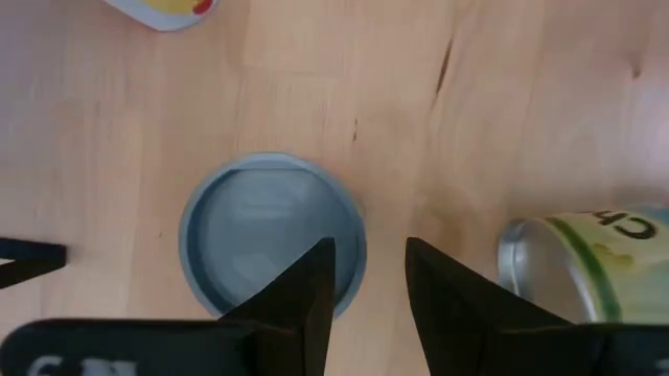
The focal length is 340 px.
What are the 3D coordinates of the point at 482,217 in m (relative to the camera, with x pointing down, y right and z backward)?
(0.013, 0.070, -0.163)

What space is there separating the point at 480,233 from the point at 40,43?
23.3cm

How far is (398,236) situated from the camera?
0.165 meters

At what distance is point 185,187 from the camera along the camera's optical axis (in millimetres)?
166

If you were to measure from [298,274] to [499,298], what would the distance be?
0.139 ft

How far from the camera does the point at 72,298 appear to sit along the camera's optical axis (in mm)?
171

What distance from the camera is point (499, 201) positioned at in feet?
0.531

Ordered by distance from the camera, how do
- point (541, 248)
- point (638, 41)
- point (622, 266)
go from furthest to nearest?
point (638, 41), point (541, 248), point (622, 266)

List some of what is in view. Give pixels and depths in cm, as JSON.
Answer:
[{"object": "upright can", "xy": [271, 239], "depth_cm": 16.4}, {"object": "tipped can", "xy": [585, 265], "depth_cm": 10.9}]

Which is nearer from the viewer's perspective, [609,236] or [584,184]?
[609,236]

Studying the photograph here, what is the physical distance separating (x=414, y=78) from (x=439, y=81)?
0.012 m

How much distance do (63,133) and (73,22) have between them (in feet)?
0.177

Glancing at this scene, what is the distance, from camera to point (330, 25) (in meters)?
0.159

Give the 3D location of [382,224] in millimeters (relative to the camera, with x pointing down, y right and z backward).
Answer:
(16, 21, -165)

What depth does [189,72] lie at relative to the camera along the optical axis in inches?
6.40

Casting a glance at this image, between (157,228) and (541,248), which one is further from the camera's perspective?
(157,228)

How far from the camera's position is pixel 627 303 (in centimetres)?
10.2

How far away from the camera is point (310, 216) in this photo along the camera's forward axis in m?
0.163
